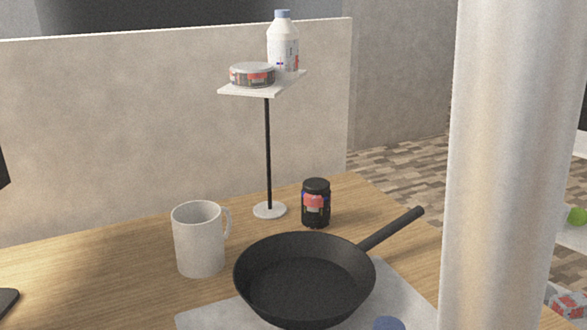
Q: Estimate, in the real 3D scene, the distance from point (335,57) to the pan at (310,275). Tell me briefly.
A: It comes to 22.6 inches.
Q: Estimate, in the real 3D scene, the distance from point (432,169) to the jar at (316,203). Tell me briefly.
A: It comes to 82.0 inches.
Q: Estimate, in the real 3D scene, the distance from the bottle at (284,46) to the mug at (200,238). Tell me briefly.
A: It comes to 15.4 inches.
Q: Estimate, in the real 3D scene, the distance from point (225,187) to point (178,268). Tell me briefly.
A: It comes to 13.1 inches.
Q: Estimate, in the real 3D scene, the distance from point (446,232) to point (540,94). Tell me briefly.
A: It comes to 4.2 inches.
